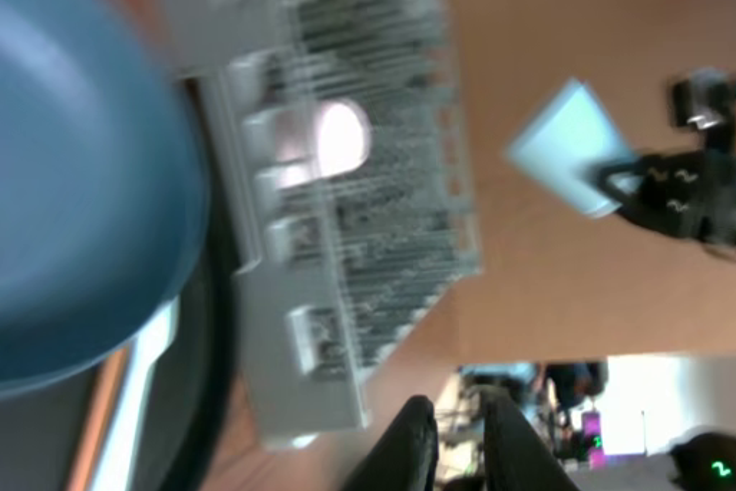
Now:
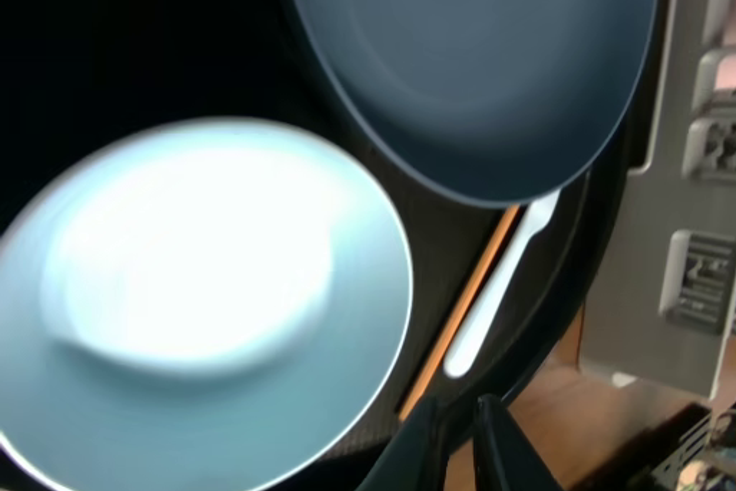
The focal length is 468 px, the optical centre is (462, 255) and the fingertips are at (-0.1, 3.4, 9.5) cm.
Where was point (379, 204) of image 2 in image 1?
out of view
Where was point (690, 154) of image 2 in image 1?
[282, 247]
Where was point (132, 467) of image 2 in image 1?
out of view
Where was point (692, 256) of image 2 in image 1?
[315, 324]
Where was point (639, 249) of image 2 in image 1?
[271, 331]
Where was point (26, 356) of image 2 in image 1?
out of view
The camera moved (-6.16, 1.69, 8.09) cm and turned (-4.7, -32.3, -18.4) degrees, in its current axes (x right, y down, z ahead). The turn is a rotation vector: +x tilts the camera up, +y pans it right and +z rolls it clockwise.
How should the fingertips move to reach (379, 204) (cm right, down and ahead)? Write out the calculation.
In image 1: out of view, so can't triangulate
Depth ≈ 16.2 cm
Right of the camera = (x - centre x) * depth / focal length = (379 - 462) * 16.2 / 468 = -2.9 cm
Down from the camera = (y - centre y) * depth / focal length = (204 - 255) * 16.2 / 468 = -1.8 cm
From the fingertips = (right, down, depth) - fingertips = (-2.9, -1.8, 16.2) - (-0.1, 3.4, 9.5) = (-2.8, -5.2, 6.7) cm
Between the fingers? no
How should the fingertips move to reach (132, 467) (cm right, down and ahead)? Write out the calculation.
In image 1: out of view, so can't triangulate
Depth ≈ 13.8 cm
Right of the camera ≈ -9.9 cm
Down from the camera ≈ 6.3 cm
From the fingertips = (right, down, depth) - fingertips = (-9.9, 6.3, 13.8) - (-0.1, 3.4, 9.5) = (-9.8, 2.9, 4.3) cm
Between the fingers? no
